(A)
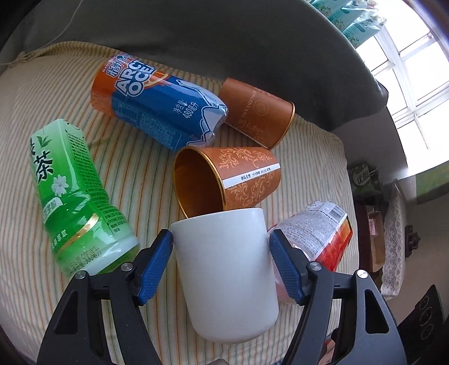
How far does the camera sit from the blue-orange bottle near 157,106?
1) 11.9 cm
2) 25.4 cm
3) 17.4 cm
1
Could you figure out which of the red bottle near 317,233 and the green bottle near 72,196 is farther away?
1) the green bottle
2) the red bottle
2
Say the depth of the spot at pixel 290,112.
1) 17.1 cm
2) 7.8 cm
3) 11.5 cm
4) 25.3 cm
1
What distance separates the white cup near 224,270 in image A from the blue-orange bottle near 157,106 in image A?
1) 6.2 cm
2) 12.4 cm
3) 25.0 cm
2
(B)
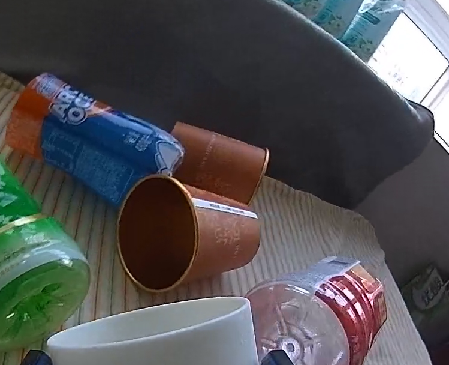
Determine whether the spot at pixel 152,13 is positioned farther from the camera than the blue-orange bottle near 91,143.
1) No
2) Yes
2
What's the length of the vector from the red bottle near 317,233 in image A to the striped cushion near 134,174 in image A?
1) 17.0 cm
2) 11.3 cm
1
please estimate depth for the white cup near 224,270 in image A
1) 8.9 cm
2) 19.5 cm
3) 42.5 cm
1
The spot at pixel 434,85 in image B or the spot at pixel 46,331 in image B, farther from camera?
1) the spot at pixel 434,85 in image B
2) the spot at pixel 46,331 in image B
1
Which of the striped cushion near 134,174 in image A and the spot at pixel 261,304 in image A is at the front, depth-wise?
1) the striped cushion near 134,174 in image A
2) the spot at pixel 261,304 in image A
2
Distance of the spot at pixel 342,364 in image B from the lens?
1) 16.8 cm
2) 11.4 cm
1
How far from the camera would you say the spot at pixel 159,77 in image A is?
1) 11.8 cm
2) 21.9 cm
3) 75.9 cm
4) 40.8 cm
1
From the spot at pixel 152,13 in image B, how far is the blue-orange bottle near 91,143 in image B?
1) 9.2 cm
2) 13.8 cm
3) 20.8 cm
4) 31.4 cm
3
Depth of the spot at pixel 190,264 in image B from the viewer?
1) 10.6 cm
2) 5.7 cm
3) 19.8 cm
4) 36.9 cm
3
